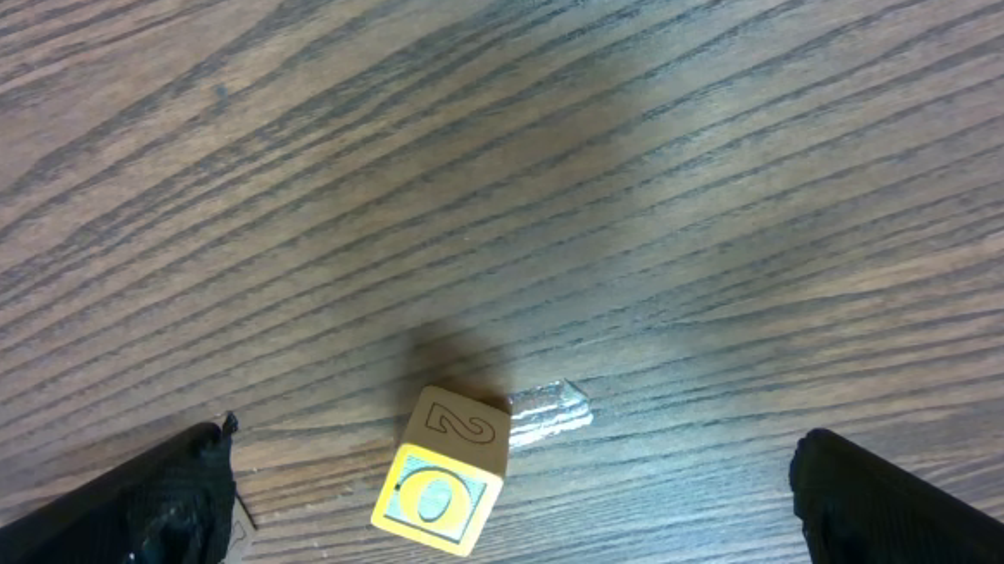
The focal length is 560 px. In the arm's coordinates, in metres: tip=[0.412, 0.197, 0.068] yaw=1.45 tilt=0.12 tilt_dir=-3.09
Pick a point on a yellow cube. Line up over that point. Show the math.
Yellow cube: at (445, 478)
Spot straight below the gripper: (532, 293)
Gap right in the image ≈ -0.023 m
Gap up in the image ≈ -0.041 m
Image right, in the arm's axes = (cos(yaw), sin(yaw)) = (cos(1.45), sin(1.45)) = (0.121, 0.993)
Image up, in the arm's axes = (-sin(yaw), cos(yaw)) = (-0.993, 0.121)
Move = gap right × image right + gap up × image up = -0.023 × (0.121, 0.993) + (-0.041) × (-0.993, 0.121) = (0.038, -0.028) m
New position = tip + move = (0.412, 0.197) + (0.038, -0.028) = (0.450, 0.169) m
Distance to move = √(0.038² + (-0.028)²) = 0.047 m
Already lined up (within 0.02 m)? 0.047 ≥ 0.02, so no
